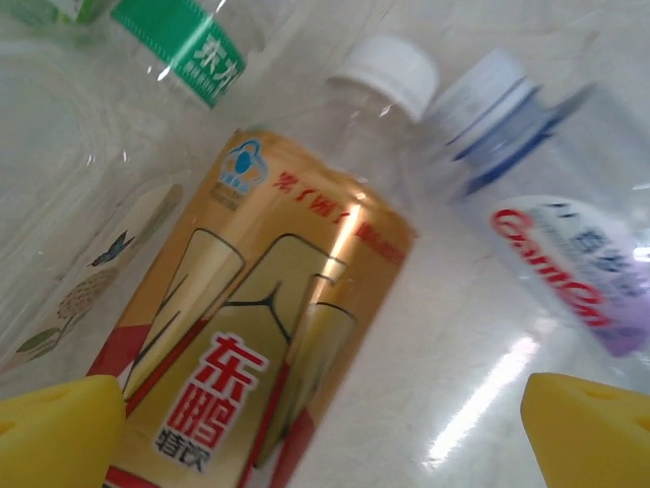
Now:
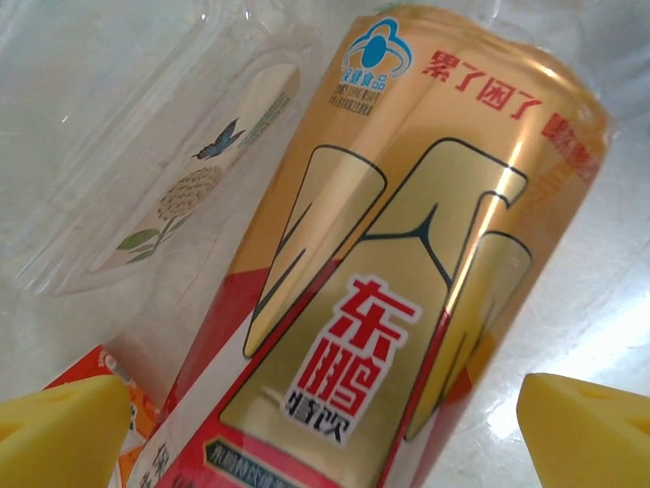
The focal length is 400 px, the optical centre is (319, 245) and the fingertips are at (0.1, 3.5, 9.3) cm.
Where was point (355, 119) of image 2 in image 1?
[225, 212]
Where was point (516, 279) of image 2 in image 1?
[343, 338]
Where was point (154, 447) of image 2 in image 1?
out of view
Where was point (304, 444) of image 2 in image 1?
[170, 475]
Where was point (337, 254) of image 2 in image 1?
[205, 316]
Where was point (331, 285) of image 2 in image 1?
[198, 340]
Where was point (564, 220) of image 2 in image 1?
[381, 290]
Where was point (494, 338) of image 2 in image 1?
[330, 384]
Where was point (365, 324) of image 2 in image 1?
[224, 372]
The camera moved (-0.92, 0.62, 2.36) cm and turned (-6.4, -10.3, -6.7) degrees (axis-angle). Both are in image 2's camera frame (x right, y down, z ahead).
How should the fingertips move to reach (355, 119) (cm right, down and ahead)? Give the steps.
In image 1: (225, 212)
Lens distortion: small
With the camera's turn undone = (225, 212) rotated by (6.4, 10.3, 6.7) degrees = (305, 161)
Shift in x = 305 - 355 = -50 px
Pixels from centre = 305 - 319 = -14 px
Depth = (focal length · move right - pixels from centre · move ahead) / shift = (400 · (-0.92) - (-14) · 2.36) / (-50) = (-368 - (-33.04)) / (-50) = -334.96 / (-50) = 6.7 cm
Right of the camera = (x - centre x) · depth / focal length = (355 - 319) · 6.7 / 400 = 0.6 cm
Down from the camera = (y - centre y) · depth / focal length = (119 - 245) · 6.7 / 400 = -2.1 cm
From the fingertips = (right, down, depth) - fingertips = (0.6, -2.1, 6.7) - (0.1, 3.5, 9.3) = (0.5, -5.6, -2.6) cm
Between the fingers? no
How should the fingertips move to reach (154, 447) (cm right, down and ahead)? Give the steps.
In image 1: out of view, so can't triangulate
Depth by eye ≈ 9.2 cm
Right of the camera = (x - centre x) · depth / focal length = (154 - 319) · 9.2 / 400 = -3.8 cm
Down from the camera = (y - centre y) · depth / focal length = (447 - 245) · 9.2 / 400 = 4.6 cm
From the fingertips = (right, down, depth) - fingertips = (-3.8, 4.6, 9.2) - (0.1, 3.5, 9.3) = (-3.9, 1.1, -0.1) cm
Between the fingers? maybe
